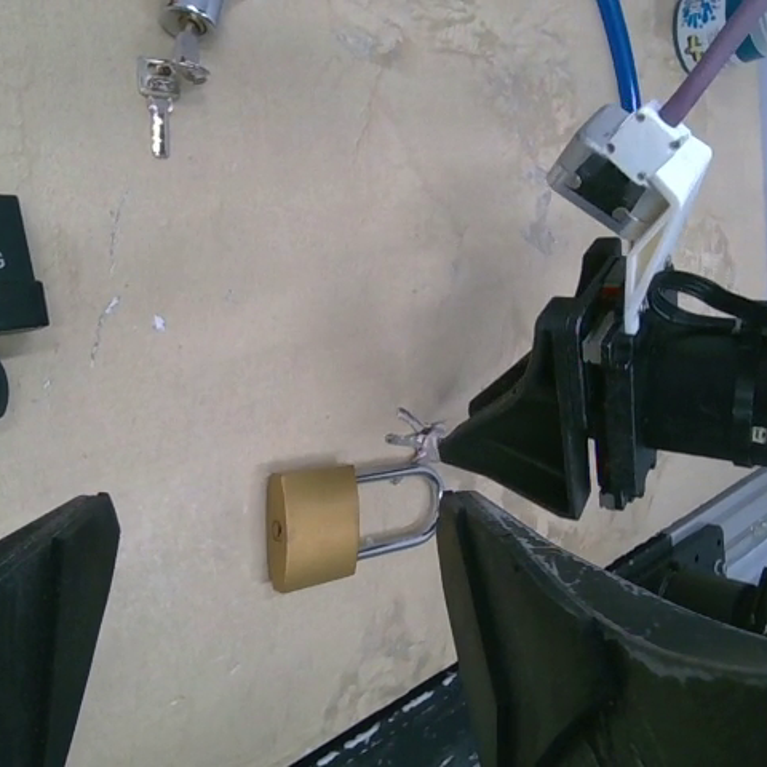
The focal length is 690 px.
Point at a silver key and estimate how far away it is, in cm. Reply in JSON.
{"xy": [157, 72], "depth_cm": 28.9}
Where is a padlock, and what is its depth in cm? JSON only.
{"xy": [317, 547], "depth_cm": 32.9}
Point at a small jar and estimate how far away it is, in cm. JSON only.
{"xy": [687, 31], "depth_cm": 52.6}
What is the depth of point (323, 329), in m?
0.348
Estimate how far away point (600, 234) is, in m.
0.488
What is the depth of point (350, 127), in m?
0.352
